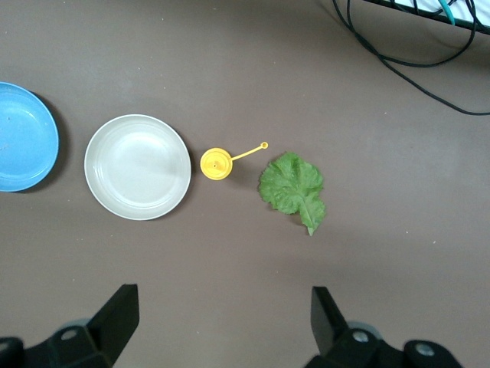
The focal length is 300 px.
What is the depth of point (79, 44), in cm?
54.5
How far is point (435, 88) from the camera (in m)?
0.579
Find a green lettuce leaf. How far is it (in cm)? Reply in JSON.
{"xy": [292, 183], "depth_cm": 58.1}
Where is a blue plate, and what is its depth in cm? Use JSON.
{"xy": [29, 142], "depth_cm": 55.5}
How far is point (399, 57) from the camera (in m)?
0.568
